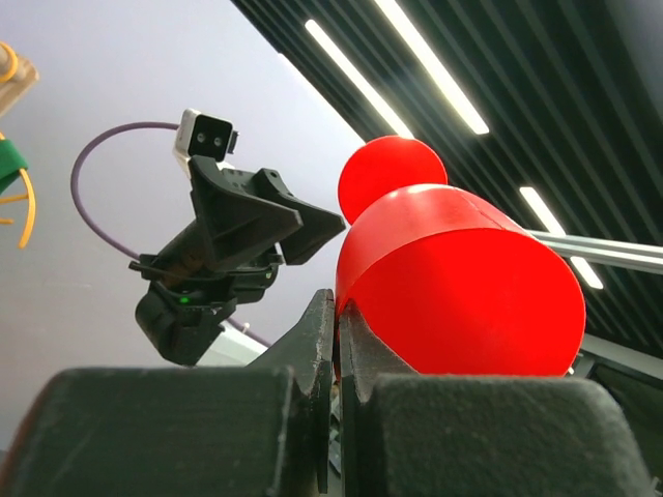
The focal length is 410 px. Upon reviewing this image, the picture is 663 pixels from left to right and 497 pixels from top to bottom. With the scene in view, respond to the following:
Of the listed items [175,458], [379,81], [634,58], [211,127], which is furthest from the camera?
[379,81]

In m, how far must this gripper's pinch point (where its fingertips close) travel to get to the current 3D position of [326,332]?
0.04

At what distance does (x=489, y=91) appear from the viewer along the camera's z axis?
2.25 meters

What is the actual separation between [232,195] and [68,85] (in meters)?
0.58

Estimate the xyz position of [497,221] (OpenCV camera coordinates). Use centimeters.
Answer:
(5.1, -1.0, 12.8)

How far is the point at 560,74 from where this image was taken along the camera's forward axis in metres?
1.83

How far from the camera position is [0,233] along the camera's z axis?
0.68m

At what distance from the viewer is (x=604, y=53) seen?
164.6 centimetres

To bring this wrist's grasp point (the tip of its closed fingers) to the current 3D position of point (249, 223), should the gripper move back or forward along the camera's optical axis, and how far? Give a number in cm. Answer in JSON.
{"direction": "forward", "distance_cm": 16.7}

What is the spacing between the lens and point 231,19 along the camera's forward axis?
2.557 ft

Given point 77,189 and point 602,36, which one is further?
point 602,36

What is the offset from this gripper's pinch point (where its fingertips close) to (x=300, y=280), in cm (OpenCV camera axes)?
(-8.5, 4.6, 79.1)

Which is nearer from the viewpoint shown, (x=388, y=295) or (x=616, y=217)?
(x=388, y=295)

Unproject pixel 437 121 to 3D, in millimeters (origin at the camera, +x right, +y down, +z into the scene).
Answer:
(697, -913, 2819)

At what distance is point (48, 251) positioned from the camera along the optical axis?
28.23 inches

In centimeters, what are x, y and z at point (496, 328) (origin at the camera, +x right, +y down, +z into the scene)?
(6.1, 3.0, 15.6)

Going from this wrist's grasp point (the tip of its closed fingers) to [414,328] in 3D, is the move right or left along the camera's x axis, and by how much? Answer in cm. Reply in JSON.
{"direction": "right", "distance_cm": 3.3}

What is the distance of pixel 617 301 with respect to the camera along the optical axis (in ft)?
11.22

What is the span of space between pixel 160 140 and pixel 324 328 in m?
0.77

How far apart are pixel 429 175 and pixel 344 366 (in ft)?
0.67

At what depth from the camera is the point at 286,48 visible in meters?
3.31

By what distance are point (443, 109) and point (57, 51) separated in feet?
7.82

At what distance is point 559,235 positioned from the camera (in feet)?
2.43

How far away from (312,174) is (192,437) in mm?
902

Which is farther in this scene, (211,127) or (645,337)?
(645,337)

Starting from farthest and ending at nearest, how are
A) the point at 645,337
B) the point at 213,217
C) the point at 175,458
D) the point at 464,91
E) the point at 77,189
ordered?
the point at 645,337 → the point at 464,91 → the point at 77,189 → the point at 213,217 → the point at 175,458

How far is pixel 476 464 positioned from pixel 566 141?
2.59m
